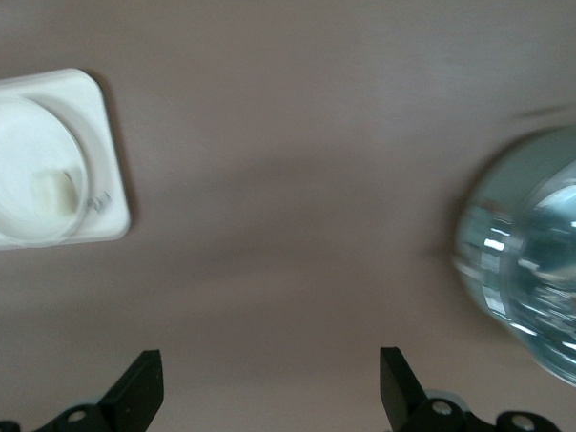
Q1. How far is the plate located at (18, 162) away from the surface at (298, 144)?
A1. Around 0.389 m.

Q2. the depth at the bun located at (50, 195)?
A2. Around 0.517 m.

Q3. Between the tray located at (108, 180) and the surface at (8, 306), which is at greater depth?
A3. The surface at (8, 306).

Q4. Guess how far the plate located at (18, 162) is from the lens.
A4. Around 0.513 m.

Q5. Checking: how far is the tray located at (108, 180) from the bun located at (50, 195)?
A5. Around 0.094 m.

